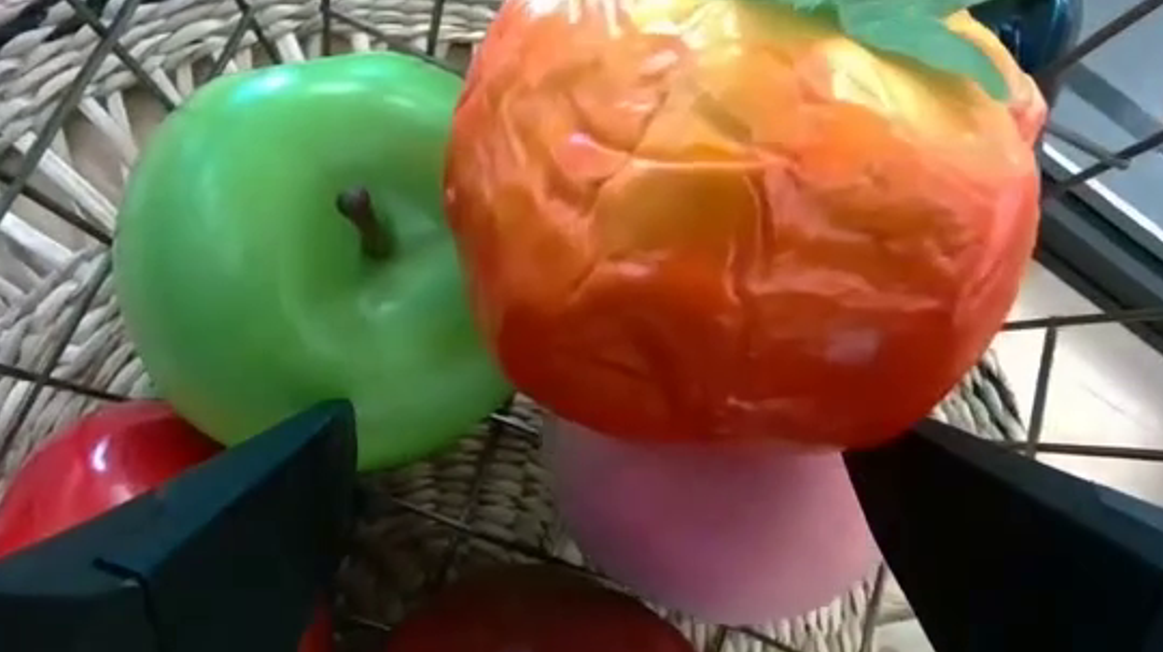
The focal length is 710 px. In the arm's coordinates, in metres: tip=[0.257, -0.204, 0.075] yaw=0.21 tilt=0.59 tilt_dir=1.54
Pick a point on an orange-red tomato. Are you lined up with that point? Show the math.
Orange-red tomato: pixel (750, 216)
Where the gripper would land: (622, 441)
Offset right in the picture ≈ 0.001 m
Offset up in the picture ≈ 0.019 m
Picture right, in the arm's axes = (cos(yaw), sin(yaw)) = (cos(0.21), sin(0.21)) = (0.978, 0.208)
Picture up, in the arm's axes = (-sin(yaw), cos(yaw)) = (-0.208, 0.978)
Move = offset right * picture right + offset up * picture up = 0.001 * (0.978, 0.208) + 0.019 * (-0.208, 0.978) = (-0.003, 0.019) m
New position = tip + move = (0.257, -0.204) + (-0.003, 0.019) = (0.254, -0.185) m
Length of the move = sqrt((-0.003)^2 + 0.019^2) = 0.019 m
Lined up (within 0.02 m)? 0.019 < 0.02, so yes
